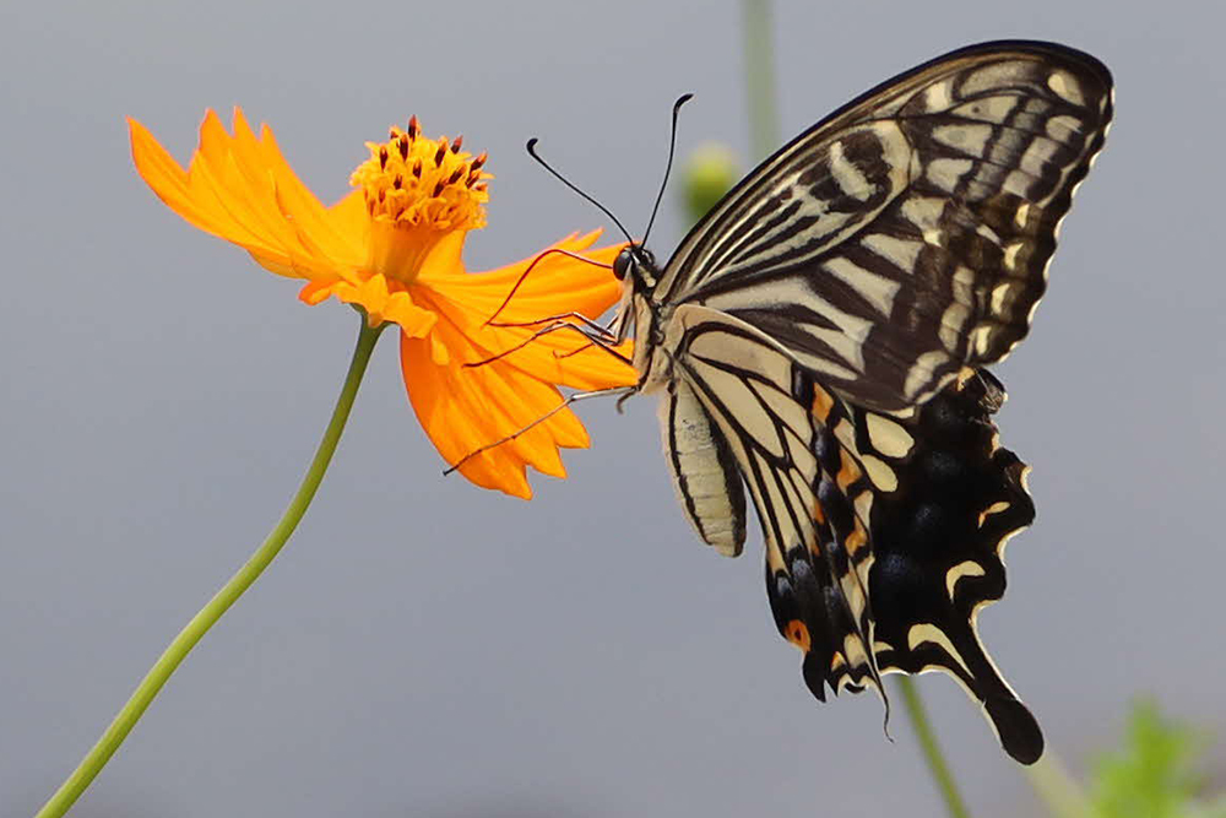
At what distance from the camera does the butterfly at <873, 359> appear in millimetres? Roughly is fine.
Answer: about 225 millimeters
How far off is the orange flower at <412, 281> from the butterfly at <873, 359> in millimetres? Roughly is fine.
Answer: about 45 millimeters
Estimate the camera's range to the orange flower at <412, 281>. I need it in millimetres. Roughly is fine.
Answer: about 225 millimeters
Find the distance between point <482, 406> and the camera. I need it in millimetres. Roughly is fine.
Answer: about 215 millimeters
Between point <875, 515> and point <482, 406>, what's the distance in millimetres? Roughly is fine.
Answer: about 47 millimeters
